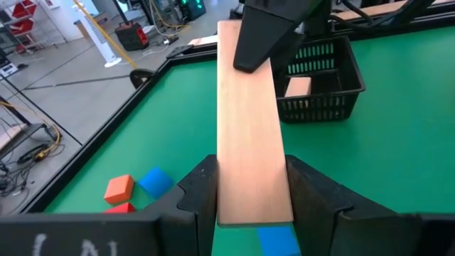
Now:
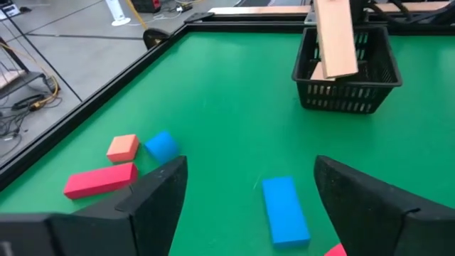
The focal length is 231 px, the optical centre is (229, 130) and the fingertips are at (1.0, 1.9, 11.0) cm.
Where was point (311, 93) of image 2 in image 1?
[287, 109]
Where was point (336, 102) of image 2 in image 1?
[312, 113]
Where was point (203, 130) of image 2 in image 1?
[193, 159]
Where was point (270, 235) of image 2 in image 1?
[263, 254]
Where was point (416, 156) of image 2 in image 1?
[393, 152]
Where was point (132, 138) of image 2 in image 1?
[126, 178]
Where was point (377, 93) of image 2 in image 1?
[346, 100]
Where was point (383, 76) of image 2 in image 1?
[350, 83]
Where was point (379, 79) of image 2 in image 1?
[346, 86]
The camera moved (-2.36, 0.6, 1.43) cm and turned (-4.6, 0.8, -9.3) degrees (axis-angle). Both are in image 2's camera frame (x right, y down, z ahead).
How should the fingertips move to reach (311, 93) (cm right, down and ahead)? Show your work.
Match in image 1: (287, 109)
Lens distortion: small
Without the rotation = (287, 109) rotated by (4.6, -0.8, 9.3) degrees = (288, 100)
Shift in x = 288 - 311 = -23 px
Pixels from centre = 288 - 229 = 59 px
Depth = (focal length * move right - pixels from centre * move ahead) / shift = (231 * (-2.36) - 59 * 1.43) / (-23) = (-545.16 - 84.37) / (-23) = -629.53 / (-23) = 27.4 cm
Right of the camera = (x - centre x) * depth / focal length = (311 - 229) * 27.4 / 231 = 9.7 cm
Down from the camera = (y - centre y) * depth / focal length = (93 - 130) * 27.4 / 231 = -4.4 cm
From the fingertips = (right, down, depth) - fingertips = (9.7, -4.4, 27.4) - (1.0, 1.9, 11.0) = (8.7, -6.3, 16.4) cm
Between the fingers? no
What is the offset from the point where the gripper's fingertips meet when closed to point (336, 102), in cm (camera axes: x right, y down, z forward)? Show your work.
Match in image 1: (312, 113)
Lens distortion: small
Without the rotation = (312, 113) rotated by (4.6, -0.8, 9.3) degrees = (312, 108)
Shift in x = 312 - 336 = -24 px
Pixels from centre = 312 - 229 = 83 px
Depth = (focal length * move right - pixels from centre * move ahead) / shift = (231 * (-2.36) - 83 * 1.43) / (-24) = (-545.16 - 118.69) / (-24) = -663.85 / (-24) = 27.7 cm
Right of the camera = (x - centre x) * depth / focal length = (336 - 229) * 27.7 / 231 = 12.8 cm
Down from the camera = (y - centre y) * depth / focal length = (102 - 130) * 27.7 / 231 = -3.4 cm
From the fingertips = (right, down, depth) - fingertips = (12.8, -3.4, 27.7) - (1.0, 1.9, 11.0) = (11.8, -5.3, 16.7) cm
Between the fingers? no
